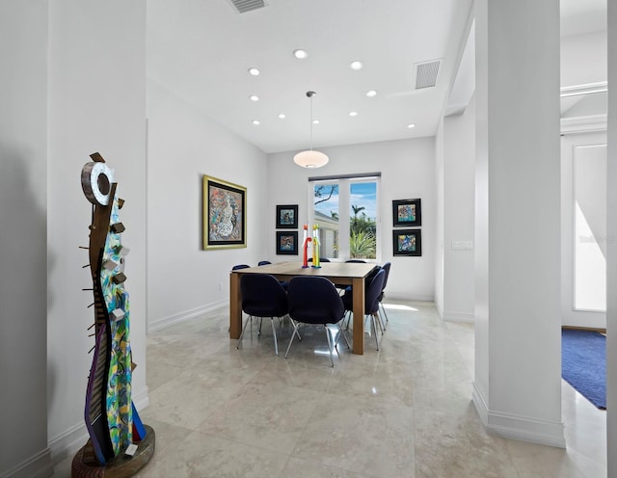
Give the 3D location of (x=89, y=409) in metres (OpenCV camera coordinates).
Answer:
(-0.93, 0.72, 1.20)

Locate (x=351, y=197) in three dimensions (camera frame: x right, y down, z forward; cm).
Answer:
(86, -84, 570)

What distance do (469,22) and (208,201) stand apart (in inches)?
142

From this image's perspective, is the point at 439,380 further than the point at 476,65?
Yes

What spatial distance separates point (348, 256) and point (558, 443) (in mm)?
4268

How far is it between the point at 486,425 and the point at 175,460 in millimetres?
1704

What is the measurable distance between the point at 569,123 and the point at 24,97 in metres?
5.05

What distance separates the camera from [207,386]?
212 cm

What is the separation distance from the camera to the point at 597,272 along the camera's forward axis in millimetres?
3455

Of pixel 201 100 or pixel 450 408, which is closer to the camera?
pixel 450 408

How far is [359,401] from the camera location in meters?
1.93

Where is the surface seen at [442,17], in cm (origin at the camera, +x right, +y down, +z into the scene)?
(113, -186, 237)

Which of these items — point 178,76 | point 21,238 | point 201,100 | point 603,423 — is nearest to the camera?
point 21,238

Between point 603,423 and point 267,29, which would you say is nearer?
point 603,423

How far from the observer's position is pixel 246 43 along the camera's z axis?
105 inches

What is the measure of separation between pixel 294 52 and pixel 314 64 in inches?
10.8

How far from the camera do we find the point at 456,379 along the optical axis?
2250 millimetres

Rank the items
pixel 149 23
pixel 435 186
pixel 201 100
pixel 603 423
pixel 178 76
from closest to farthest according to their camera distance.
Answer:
pixel 603 423 → pixel 149 23 → pixel 178 76 → pixel 201 100 → pixel 435 186

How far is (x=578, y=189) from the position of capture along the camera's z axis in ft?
11.6

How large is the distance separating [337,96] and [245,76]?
1200 millimetres

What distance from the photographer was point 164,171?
3.51 m

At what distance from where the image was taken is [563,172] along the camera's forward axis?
141 inches

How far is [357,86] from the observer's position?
3.44m
